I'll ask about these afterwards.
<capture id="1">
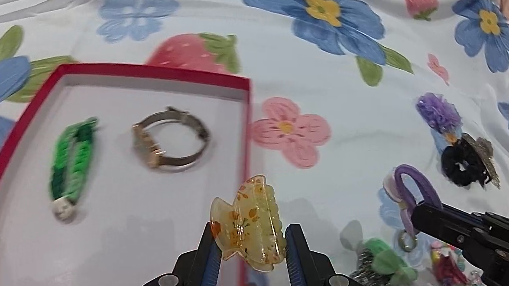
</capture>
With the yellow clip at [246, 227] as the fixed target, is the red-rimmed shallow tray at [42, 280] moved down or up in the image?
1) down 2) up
2) up
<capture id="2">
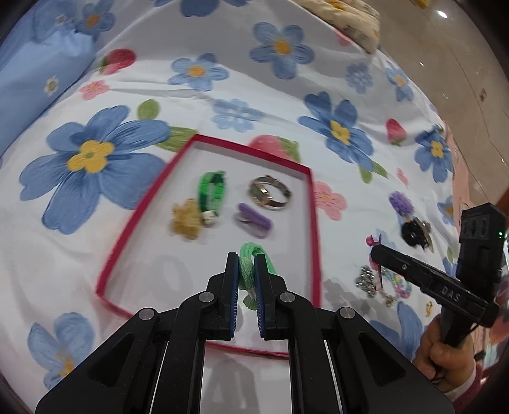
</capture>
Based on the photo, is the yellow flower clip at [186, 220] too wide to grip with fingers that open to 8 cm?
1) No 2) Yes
1) No
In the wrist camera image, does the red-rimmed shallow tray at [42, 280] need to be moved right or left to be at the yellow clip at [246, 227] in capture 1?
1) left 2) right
2) right
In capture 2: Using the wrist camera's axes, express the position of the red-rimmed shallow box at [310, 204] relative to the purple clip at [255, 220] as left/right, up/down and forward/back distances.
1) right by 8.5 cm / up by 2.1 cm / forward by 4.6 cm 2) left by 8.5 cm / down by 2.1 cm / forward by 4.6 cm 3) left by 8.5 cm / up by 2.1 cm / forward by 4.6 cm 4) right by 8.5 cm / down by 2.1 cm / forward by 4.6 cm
1) right by 8.5 cm / up by 2.1 cm / forward by 4.6 cm
